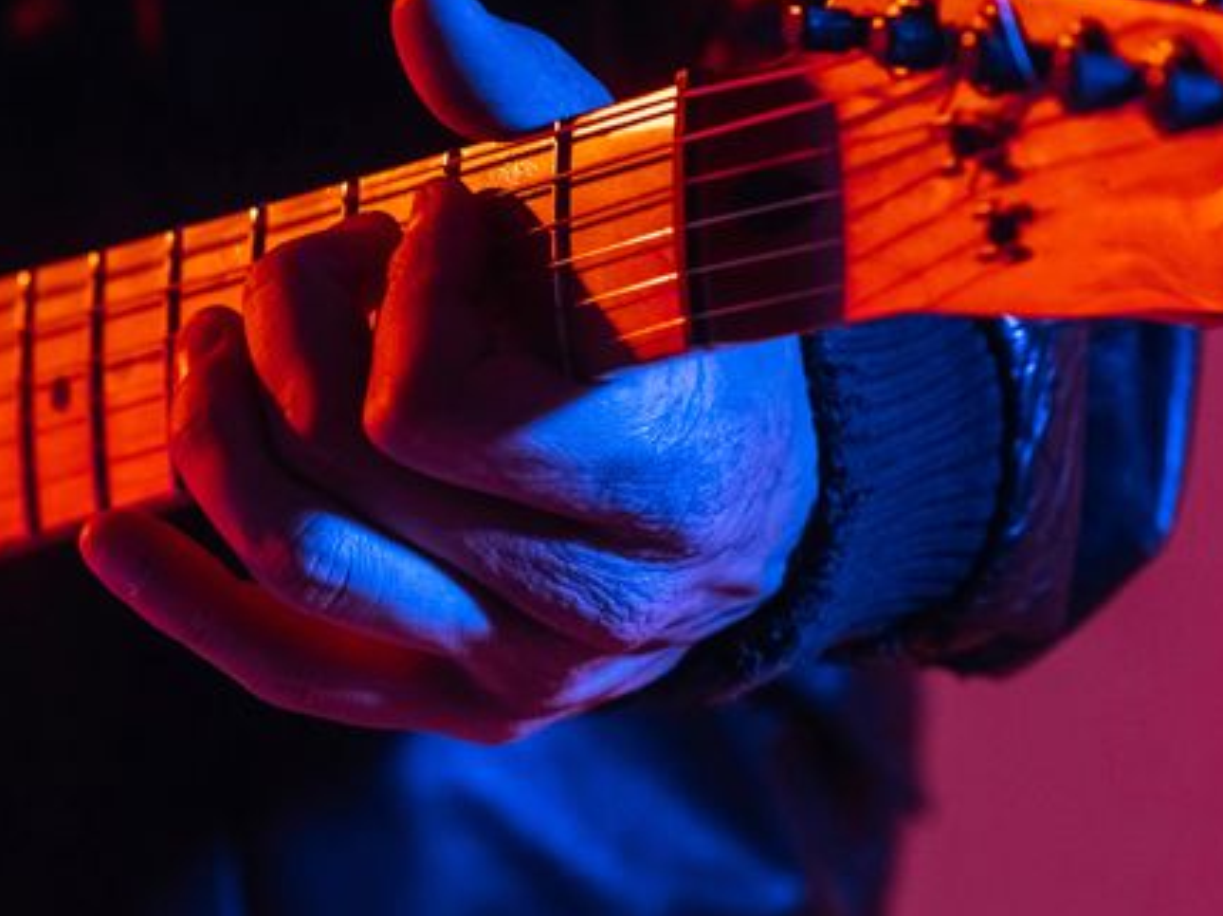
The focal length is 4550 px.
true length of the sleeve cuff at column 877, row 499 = 11 cm
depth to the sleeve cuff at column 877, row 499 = 110 cm
